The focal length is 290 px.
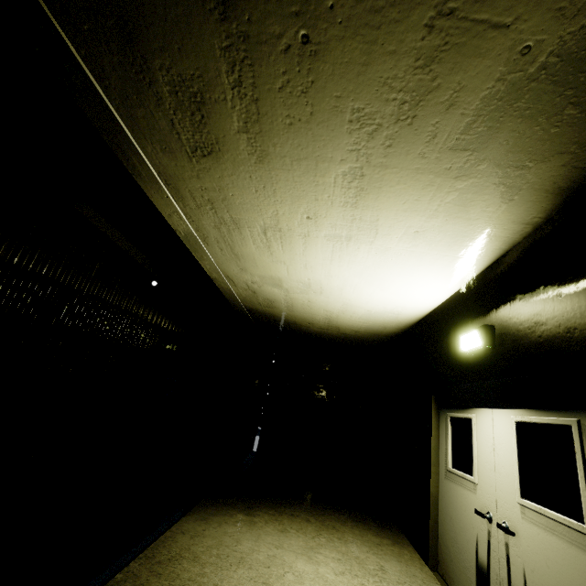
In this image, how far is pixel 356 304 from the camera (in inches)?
192

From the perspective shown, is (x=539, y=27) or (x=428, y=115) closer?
(x=539, y=27)

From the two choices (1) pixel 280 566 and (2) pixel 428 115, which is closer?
(2) pixel 428 115

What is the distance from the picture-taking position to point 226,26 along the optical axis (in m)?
1.50

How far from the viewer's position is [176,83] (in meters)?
1.85

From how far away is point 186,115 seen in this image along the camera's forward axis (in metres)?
2.06

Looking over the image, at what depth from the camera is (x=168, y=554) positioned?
10.5 ft

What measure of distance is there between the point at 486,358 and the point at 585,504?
1584mm

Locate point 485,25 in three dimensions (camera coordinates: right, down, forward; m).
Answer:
(0.86, -1.20, 1.31)

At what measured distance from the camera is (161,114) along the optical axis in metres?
2.09

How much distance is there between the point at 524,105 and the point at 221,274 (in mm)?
4044

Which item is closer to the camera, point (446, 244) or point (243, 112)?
point (243, 112)

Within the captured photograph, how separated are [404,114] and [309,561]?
4816 mm

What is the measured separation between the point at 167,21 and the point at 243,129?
0.67 m

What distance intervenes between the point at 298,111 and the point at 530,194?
5.78 feet

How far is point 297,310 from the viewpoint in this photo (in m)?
5.86

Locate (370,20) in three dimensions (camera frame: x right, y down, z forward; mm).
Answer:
(362, -1276, 1372)

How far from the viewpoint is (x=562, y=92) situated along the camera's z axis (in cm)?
150

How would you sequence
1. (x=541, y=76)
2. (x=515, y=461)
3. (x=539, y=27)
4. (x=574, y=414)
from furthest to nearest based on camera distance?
(x=515, y=461) → (x=574, y=414) → (x=541, y=76) → (x=539, y=27)

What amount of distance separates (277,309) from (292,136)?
4266 millimetres

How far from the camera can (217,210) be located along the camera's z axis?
10.1 feet

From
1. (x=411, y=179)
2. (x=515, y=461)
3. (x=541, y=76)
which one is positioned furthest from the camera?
(x=515, y=461)

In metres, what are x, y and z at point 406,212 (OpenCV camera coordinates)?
(1.00, -0.70, 2.56)
